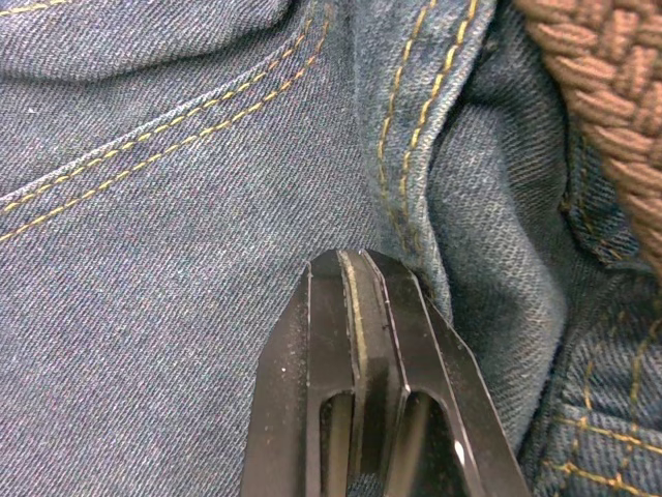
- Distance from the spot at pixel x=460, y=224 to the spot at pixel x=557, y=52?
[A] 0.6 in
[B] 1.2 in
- [B]
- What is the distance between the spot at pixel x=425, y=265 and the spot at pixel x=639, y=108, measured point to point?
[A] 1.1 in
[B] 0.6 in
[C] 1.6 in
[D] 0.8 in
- [C]
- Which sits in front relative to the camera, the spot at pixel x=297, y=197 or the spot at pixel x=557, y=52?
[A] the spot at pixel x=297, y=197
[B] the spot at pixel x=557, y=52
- [B]
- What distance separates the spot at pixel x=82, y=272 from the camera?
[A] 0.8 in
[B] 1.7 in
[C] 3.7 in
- [C]
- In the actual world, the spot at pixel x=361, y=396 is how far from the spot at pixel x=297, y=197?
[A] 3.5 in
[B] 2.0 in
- [B]
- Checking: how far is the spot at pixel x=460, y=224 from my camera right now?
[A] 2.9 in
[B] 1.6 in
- [A]
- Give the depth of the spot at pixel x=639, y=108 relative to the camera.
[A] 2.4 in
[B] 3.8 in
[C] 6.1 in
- [A]
